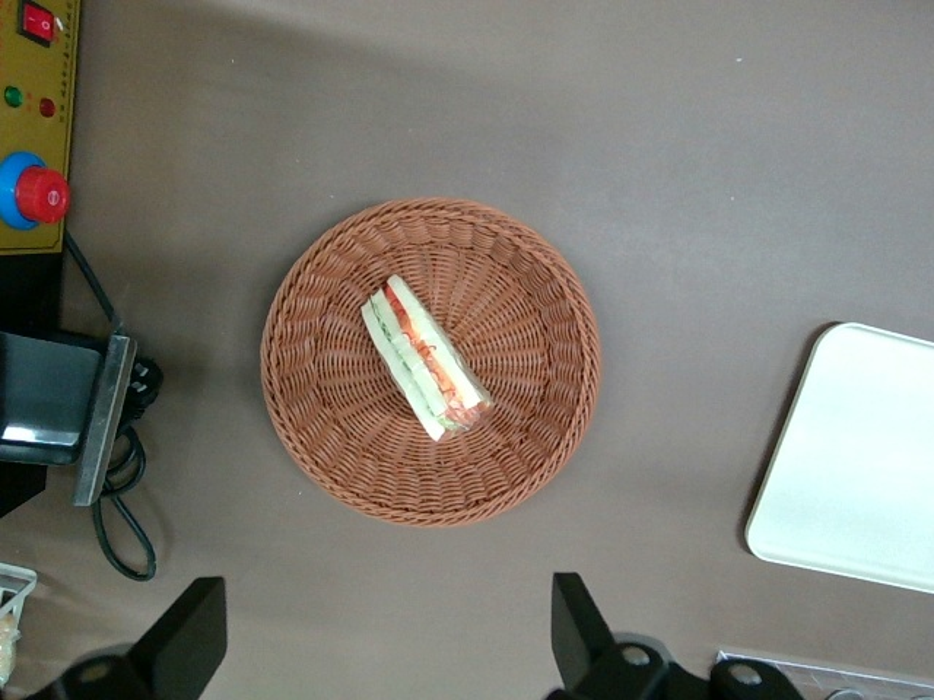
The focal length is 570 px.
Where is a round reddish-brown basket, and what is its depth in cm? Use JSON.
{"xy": [323, 438], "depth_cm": 52.3}
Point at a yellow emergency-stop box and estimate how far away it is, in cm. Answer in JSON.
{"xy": [38, 131], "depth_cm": 43.1}
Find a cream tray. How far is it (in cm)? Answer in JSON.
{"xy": [860, 467], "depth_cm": 59.7}
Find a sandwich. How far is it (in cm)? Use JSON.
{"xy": [423, 362], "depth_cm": 44.6}
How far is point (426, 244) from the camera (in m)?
0.51
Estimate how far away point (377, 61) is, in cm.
49.1
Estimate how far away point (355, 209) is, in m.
0.51
